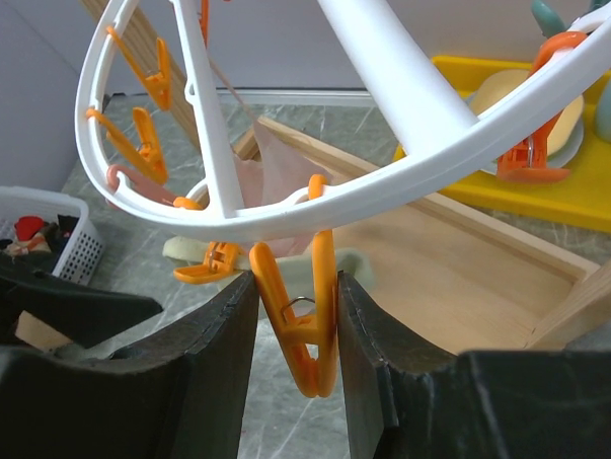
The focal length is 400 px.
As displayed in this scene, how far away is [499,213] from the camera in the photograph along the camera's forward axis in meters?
0.578

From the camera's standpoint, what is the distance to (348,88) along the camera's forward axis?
78.8cm

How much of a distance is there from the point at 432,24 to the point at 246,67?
1.200 feet

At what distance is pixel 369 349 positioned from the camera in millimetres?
77

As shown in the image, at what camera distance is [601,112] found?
56.1 centimetres

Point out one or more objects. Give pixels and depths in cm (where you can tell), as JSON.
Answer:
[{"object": "hanger", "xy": [403, 165]}, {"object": "green sock", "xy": [357, 268]}, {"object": "orange clip", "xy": [305, 326], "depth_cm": 13.9}]

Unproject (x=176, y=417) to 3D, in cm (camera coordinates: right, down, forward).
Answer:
(-2.1, 3.0, 6.3)

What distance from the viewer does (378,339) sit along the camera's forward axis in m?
0.082

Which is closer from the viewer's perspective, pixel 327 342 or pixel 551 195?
pixel 327 342

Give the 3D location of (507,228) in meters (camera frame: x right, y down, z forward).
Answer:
(0.268, -0.001, 0.523)

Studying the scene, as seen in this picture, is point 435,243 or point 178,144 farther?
point 178,144

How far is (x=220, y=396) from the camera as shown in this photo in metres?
0.090

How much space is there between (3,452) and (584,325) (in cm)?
37.9

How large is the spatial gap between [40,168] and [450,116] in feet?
3.116

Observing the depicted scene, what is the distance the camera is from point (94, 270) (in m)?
0.733

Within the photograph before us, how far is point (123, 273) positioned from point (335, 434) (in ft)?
1.510

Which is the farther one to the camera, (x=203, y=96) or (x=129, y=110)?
(x=129, y=110)

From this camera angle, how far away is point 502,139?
118mm
